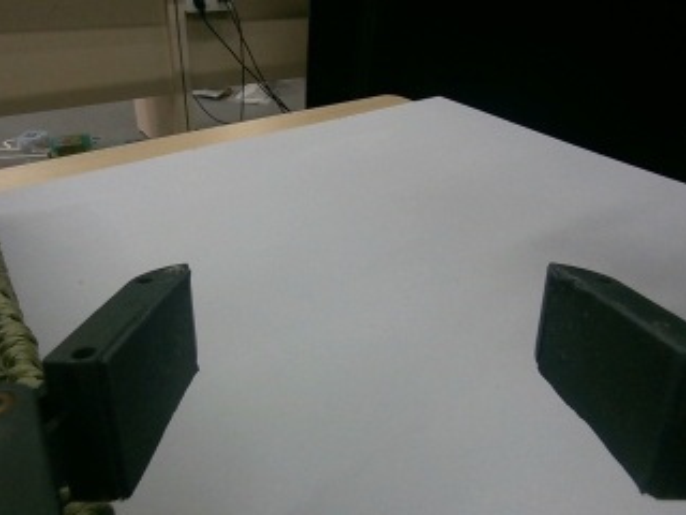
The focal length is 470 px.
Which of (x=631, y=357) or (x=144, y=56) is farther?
(x=144, y=56)

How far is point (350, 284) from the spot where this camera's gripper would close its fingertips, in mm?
211

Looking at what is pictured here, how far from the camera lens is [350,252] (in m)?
0.355

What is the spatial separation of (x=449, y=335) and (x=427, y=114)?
0.436 metres

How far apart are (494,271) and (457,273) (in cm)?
3.0

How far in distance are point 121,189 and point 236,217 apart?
0.114 metres

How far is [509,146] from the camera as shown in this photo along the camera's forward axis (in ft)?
1.861

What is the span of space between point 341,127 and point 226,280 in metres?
0.327

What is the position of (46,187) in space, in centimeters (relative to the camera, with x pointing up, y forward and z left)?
(6.0, 39.4, 25.7)

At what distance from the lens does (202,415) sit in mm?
228

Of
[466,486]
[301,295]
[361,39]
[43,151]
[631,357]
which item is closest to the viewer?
[631,357]

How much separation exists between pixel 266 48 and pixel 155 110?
0.541 m

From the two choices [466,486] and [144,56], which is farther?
[144,56]

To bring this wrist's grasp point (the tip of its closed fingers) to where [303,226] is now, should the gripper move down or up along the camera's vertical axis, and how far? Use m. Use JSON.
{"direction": "up", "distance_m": 0.033}

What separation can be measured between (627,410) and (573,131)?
103.0 centimetres

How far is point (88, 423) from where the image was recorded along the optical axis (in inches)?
2.56

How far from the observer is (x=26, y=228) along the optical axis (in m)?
0.342

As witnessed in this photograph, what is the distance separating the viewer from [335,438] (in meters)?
0.225

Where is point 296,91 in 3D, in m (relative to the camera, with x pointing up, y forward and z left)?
(0.773, 2.159, 0.215)

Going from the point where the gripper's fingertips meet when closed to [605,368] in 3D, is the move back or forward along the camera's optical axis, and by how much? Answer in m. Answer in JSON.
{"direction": "back", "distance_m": 0.033}

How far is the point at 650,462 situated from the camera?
0.072 metres

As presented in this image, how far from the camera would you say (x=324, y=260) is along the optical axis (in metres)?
0.344

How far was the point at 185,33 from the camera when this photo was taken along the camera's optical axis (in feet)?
5.291

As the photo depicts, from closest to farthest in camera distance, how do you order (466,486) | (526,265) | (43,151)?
(466,486) < (526,265) < (43,151)

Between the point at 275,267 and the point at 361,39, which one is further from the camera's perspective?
the point at 361,39

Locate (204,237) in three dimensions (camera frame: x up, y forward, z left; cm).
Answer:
(1.6, 35.3, 10.6)

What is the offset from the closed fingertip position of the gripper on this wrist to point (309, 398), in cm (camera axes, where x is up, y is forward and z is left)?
(-6.6, 12.9, 2.4)
